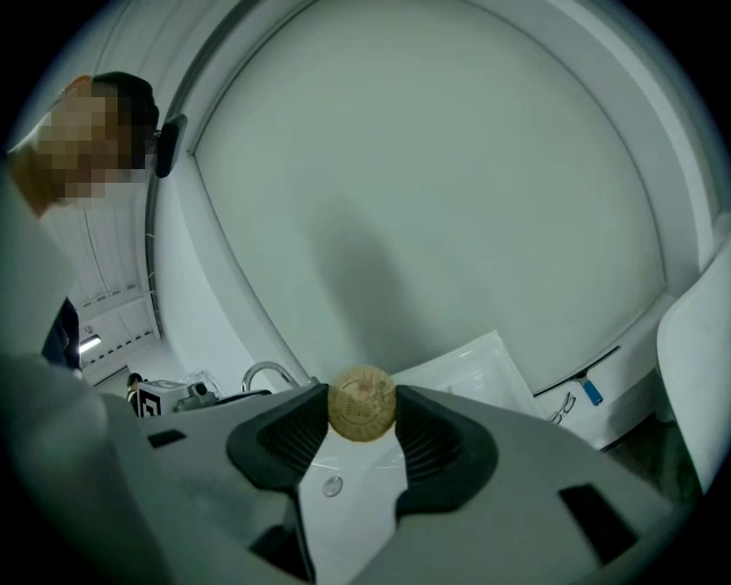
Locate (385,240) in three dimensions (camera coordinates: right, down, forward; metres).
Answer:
(0.057, -0.144, 0.467)

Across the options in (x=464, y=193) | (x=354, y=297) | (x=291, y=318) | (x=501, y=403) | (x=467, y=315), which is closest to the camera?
(x=501, y=403)

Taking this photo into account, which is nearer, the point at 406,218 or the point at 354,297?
the point at 406,218

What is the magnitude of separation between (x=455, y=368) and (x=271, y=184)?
814 millimetres

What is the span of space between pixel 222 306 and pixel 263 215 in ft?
1.337

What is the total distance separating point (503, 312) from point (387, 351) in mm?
369

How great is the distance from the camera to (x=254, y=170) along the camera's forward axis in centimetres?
55.3

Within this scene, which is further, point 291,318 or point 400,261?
point 291,318

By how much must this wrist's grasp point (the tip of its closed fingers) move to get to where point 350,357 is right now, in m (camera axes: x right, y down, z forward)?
(-0.048, 0.186, 0.502)

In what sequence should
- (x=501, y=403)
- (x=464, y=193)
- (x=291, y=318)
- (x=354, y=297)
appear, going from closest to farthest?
1. (x=501, y=403)
2. (x=464, y=193)
3. (x=354, y=297)
4. (x=291, y=318)

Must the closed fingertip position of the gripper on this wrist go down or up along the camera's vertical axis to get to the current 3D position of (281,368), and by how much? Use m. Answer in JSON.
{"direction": "down", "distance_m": 0.161}

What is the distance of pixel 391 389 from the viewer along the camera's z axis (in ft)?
0.324

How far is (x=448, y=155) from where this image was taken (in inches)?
13.70

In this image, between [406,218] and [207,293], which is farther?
[207,293]

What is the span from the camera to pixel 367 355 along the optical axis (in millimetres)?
583

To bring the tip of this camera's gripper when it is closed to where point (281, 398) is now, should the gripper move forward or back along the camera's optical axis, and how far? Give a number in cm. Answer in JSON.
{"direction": "back", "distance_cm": 3.6}

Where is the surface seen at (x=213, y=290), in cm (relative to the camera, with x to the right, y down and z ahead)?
(-63.4, -0.6, 58.1)

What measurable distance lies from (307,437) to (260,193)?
783mm

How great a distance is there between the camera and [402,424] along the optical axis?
8.2 centimetres

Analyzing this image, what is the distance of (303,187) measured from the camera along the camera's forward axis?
1.657 ft

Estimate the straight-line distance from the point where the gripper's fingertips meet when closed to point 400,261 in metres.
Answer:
0.401

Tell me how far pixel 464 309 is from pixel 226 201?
3.592 feet

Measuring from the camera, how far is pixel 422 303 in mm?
477

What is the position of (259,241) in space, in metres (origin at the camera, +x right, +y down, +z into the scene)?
(-0.434, -0.209, 0.632)

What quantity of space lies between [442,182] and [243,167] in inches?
31.61

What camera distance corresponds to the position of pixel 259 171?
1.788 feet

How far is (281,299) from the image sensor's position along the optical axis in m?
0.670
